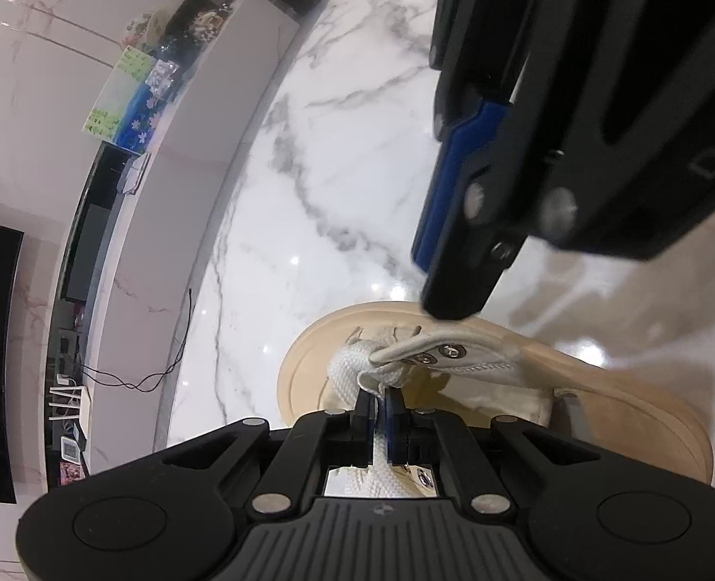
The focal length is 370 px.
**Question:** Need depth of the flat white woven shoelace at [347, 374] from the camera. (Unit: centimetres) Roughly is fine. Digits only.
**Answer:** 17

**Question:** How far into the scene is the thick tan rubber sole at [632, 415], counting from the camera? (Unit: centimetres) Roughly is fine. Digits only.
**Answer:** 10

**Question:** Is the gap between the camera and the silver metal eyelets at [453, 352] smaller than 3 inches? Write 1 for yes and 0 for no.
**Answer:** 0

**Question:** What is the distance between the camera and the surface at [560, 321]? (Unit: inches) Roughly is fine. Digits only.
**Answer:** 7

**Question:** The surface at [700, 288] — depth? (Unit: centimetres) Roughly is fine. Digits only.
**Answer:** 13

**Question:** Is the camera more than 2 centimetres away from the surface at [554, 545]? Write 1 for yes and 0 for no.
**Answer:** 1

